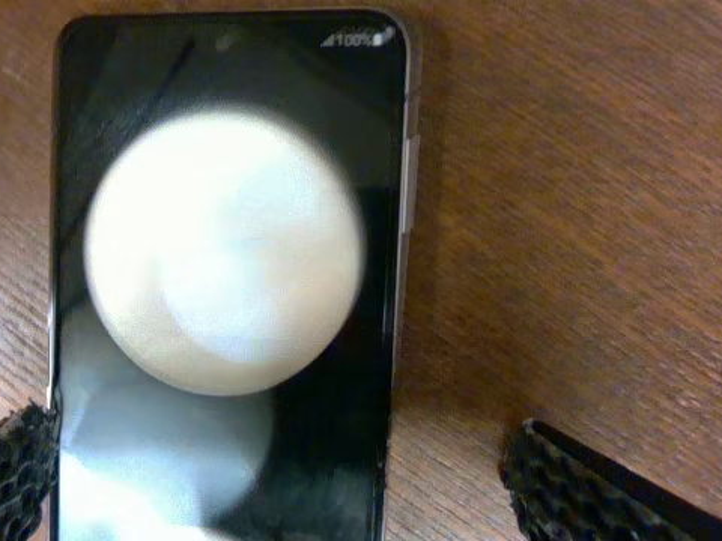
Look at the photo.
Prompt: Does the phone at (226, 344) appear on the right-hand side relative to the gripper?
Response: nope

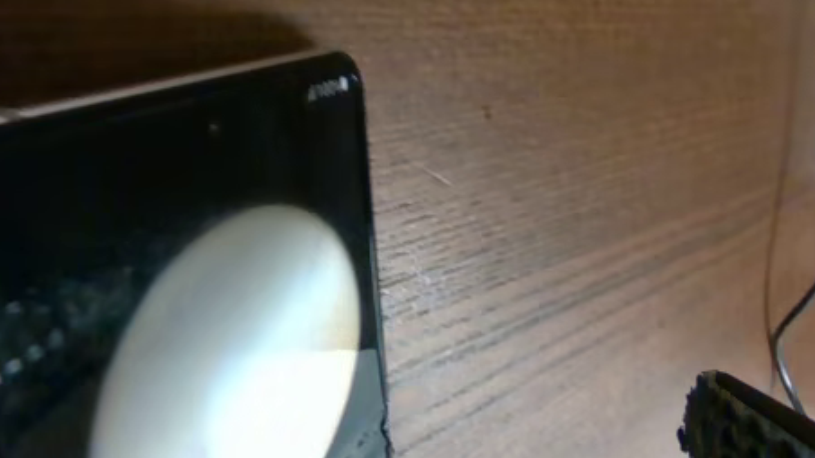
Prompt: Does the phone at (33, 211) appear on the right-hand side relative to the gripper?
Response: nope

